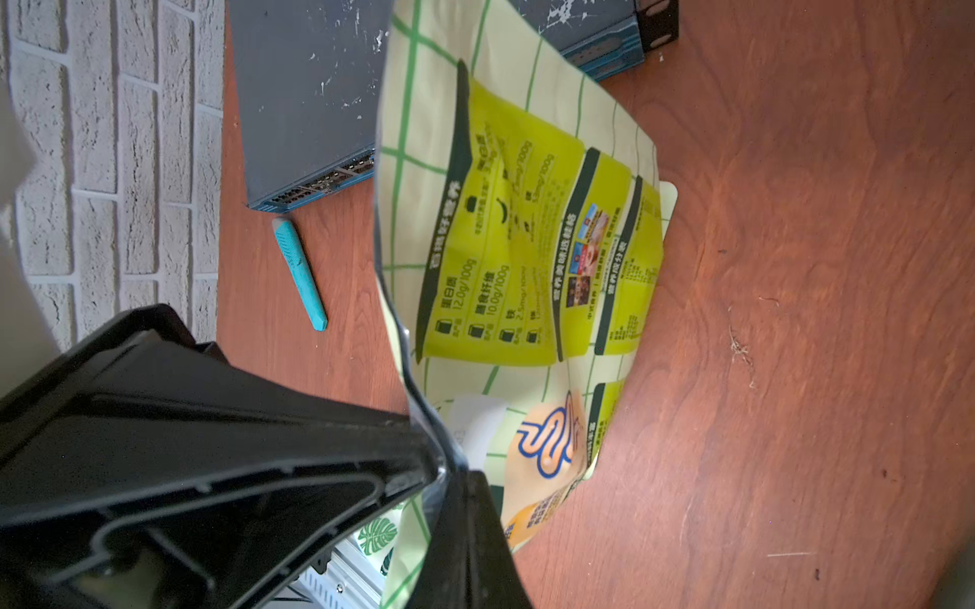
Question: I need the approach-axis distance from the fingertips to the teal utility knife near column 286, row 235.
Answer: Around 36.3 centimetres.

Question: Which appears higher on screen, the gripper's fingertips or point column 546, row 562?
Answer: The gripper's fingertips.

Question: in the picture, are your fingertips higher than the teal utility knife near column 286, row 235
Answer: No.

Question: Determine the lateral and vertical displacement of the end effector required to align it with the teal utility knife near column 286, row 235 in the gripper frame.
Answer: 24.0 centimetres left; 4.1 centimetres down.

